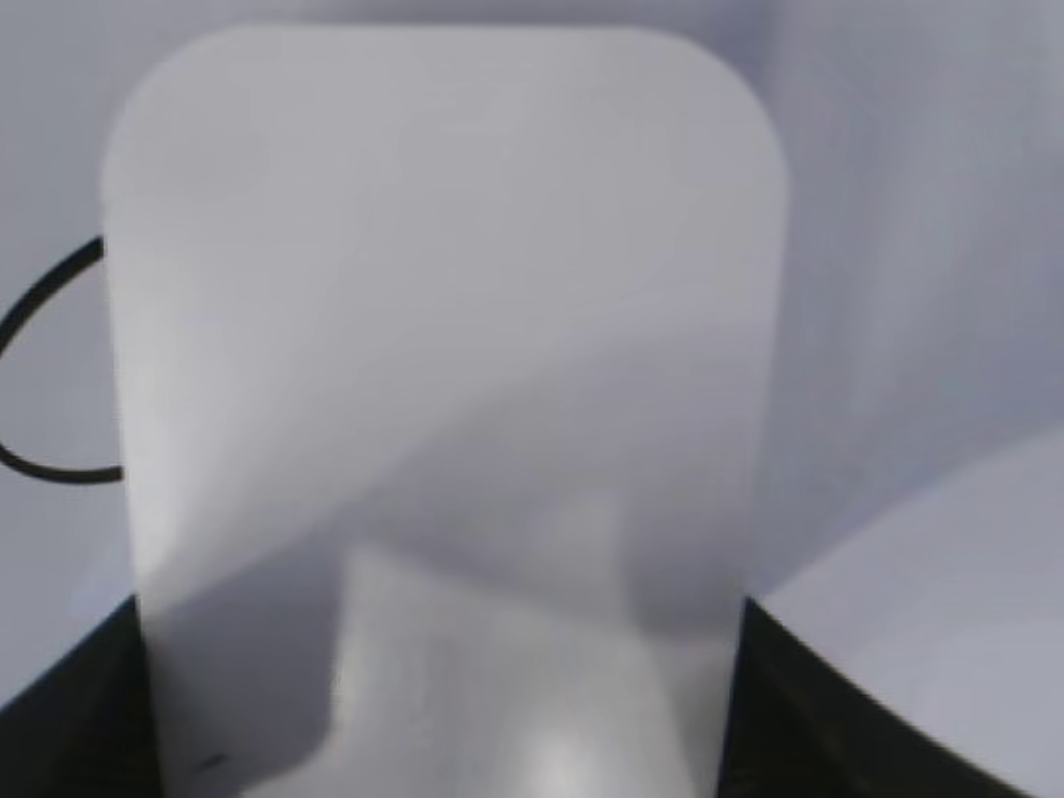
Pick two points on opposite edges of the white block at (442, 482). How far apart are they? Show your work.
Real size ≈ 5.9 cm
Edges: (124, 482), (752, 482)
Apparent size = 752 - 124 = 628 px
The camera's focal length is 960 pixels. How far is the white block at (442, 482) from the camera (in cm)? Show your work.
Distance from the camera = focal length × real size / apparent size = 960 × 5.9 / 628 = 9.0 cm
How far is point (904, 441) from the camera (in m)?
0.138
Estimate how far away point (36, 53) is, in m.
0.119
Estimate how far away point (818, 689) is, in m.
0.088
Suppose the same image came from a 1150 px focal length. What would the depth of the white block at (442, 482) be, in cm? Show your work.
Distance from the camera = focal length × real size / apparent size = 1150 × 5.9 / 628 = 10.8 cm
